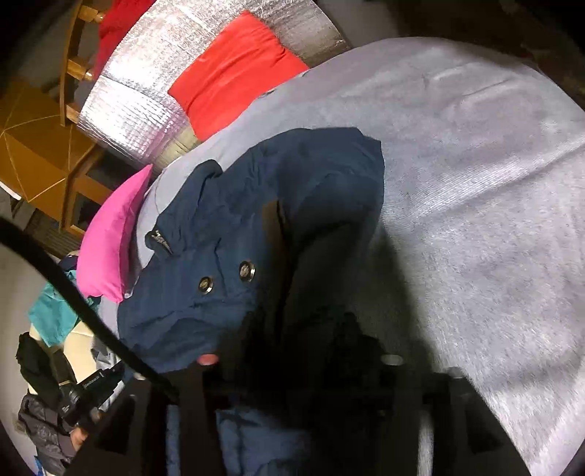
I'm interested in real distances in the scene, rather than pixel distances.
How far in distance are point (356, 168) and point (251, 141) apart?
10.10 inches

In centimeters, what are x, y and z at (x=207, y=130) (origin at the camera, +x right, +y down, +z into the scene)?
(-26.2, -37.5, 55.1)

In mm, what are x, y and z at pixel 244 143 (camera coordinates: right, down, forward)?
(-92, -199, 351)

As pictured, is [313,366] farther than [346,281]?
No

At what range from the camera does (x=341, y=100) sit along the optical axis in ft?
0.730

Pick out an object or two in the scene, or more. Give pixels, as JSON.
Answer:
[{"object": "black cable", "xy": [71, 293]}]

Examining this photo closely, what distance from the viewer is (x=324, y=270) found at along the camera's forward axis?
12.0cm

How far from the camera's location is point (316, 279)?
118mm

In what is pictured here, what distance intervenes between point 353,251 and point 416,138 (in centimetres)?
11.5

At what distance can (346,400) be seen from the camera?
6.2cm

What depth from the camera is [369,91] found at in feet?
0.668

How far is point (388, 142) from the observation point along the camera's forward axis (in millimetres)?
160

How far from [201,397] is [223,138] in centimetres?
51.8

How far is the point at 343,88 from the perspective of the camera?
241 millimetres

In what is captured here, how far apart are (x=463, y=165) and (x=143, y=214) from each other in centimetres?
66.0

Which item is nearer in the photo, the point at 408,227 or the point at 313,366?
the point at 313,366

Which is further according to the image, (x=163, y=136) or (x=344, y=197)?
(x=163, y=136)

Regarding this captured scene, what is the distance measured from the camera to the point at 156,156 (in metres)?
0.793
